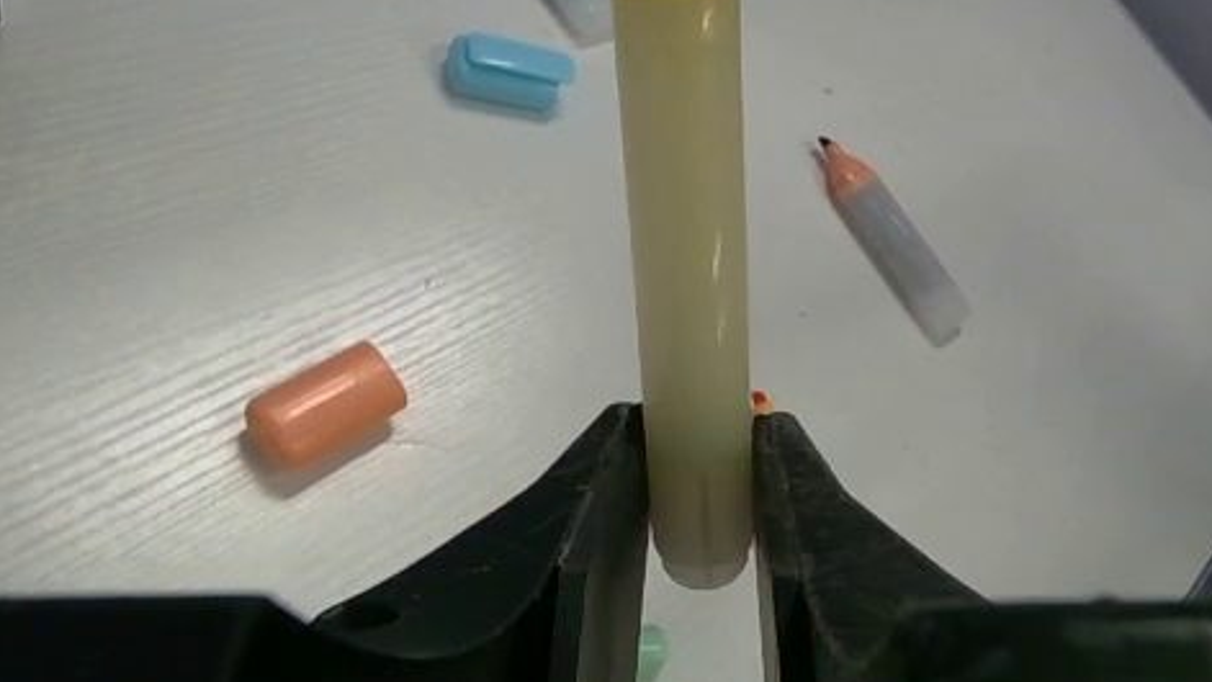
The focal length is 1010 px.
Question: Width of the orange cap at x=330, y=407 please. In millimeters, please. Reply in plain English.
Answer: The orange cap at x=330, y=407 measures 23 mm across.

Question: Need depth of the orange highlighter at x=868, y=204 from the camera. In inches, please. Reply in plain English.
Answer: Looking through the camera, the orange highlighter at x=868, y=204 is about 17.3 in away.

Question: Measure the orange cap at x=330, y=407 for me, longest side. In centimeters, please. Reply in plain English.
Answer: Tip to tip, the orange cap at x=330, y=407 measures about 4.0 cm.

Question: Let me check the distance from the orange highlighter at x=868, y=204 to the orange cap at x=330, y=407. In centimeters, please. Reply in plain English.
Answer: Going straight from the orange highlighter at x=868, y=204 to the orange cap at x=330, y=407 covers 24.6 cm.

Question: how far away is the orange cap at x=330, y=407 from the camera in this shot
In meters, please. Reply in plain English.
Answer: Looking through the camera, the orange cap at x=330, y=407 is about 0.280 m away.

